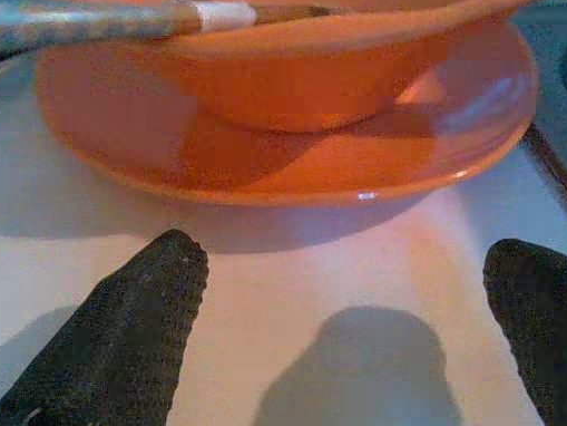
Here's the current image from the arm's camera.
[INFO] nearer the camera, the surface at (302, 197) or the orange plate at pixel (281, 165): The surface at (302, 197)
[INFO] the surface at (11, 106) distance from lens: 22.3 centimeters
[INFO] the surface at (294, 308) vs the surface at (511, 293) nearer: The surface at (511, 293)
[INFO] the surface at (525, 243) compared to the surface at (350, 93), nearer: The surface at (525, 243)
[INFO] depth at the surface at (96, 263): 14.2 centimeters
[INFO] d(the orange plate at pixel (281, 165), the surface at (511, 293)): 9.0 centimeters
